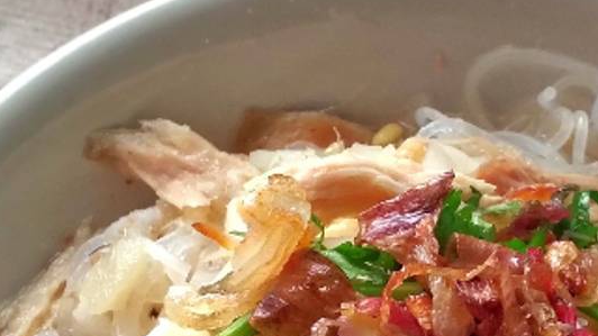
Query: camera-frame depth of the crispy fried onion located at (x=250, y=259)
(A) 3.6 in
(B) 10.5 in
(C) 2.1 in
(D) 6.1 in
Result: (B)
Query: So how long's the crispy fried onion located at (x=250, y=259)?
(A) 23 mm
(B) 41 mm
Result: (A)
